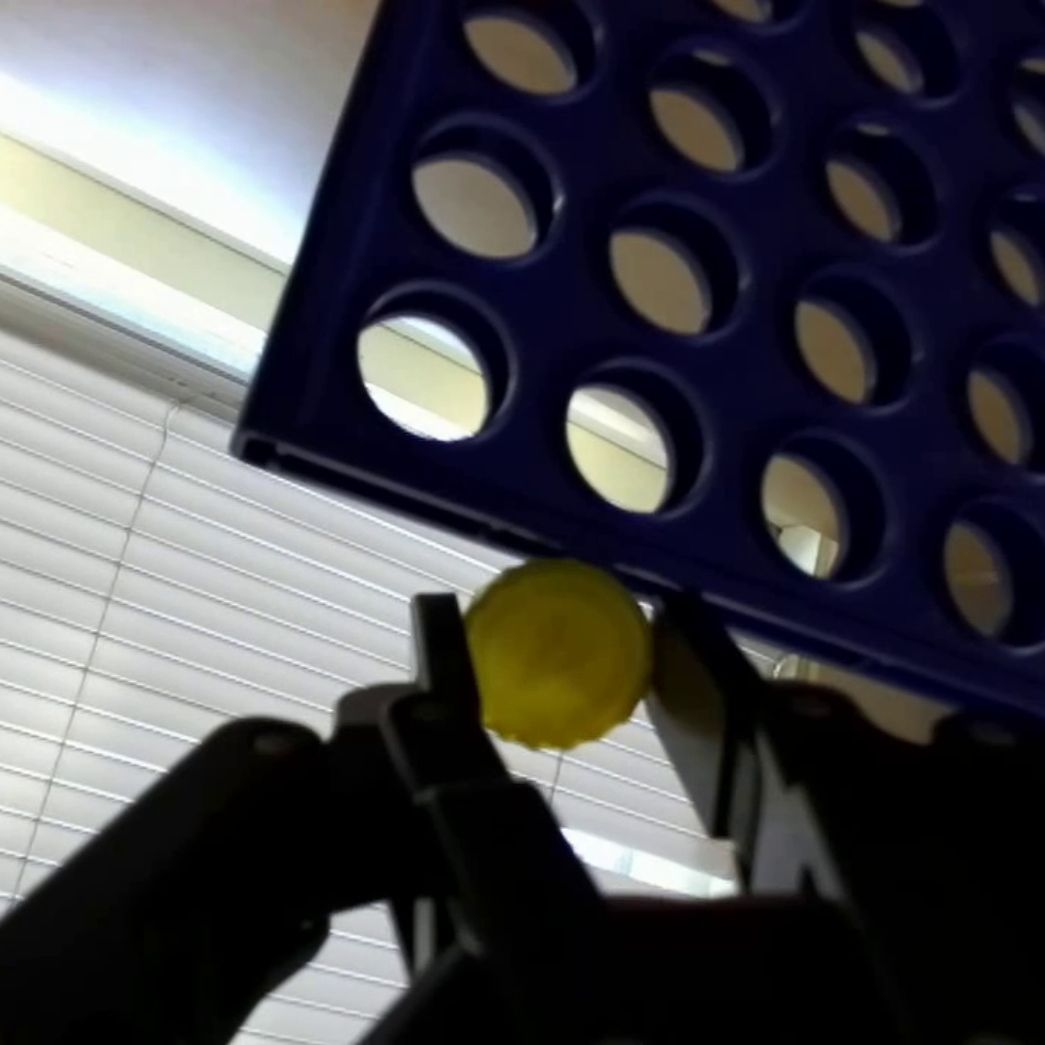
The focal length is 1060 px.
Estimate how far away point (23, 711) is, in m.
0.580
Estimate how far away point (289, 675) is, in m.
0.650
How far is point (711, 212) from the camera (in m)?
0.162
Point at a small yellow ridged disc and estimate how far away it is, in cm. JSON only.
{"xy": [555, 619], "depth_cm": 15.0}
